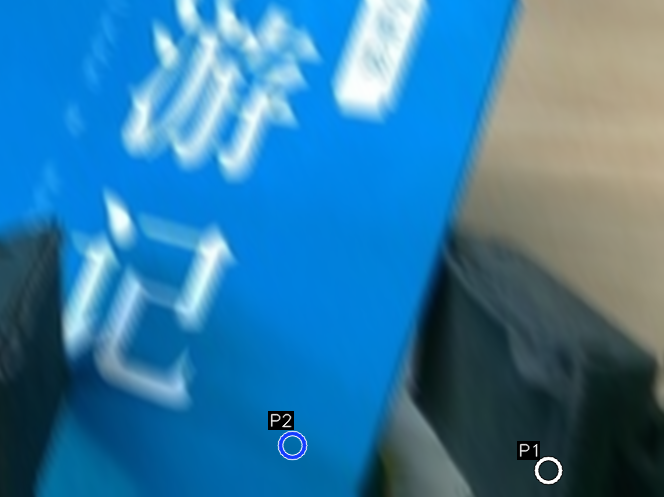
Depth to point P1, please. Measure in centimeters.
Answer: Close to 7.7 centimeters.
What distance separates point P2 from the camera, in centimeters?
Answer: 9.1 centimeters, roughly.
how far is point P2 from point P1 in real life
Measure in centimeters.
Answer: approx 2.8 centimeters
